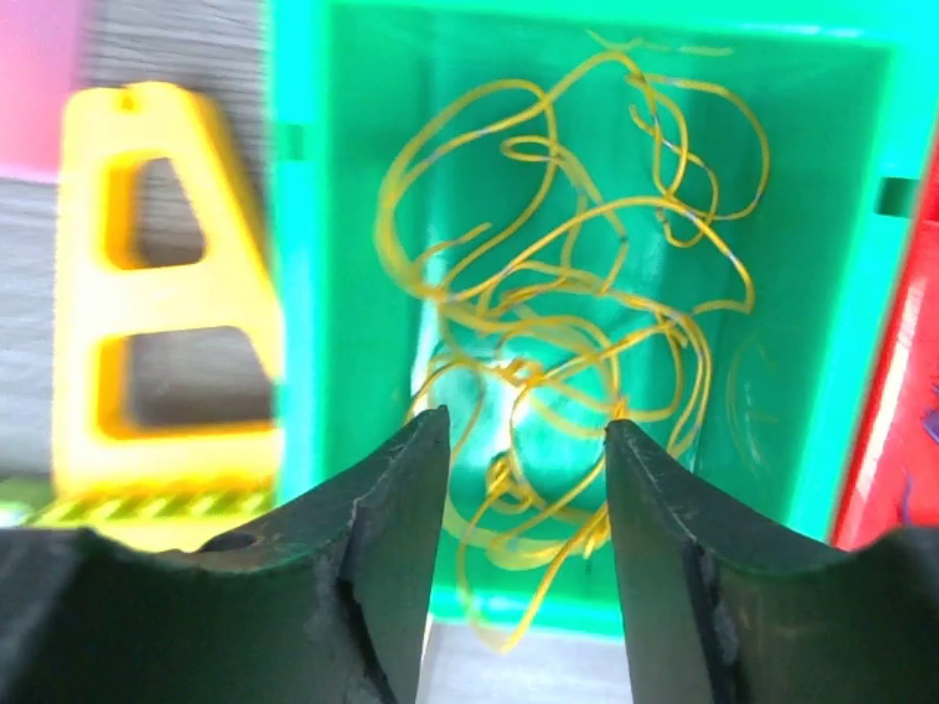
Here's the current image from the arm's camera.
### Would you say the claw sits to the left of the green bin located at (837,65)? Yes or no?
Yes.

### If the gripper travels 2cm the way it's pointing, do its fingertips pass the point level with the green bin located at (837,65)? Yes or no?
No.

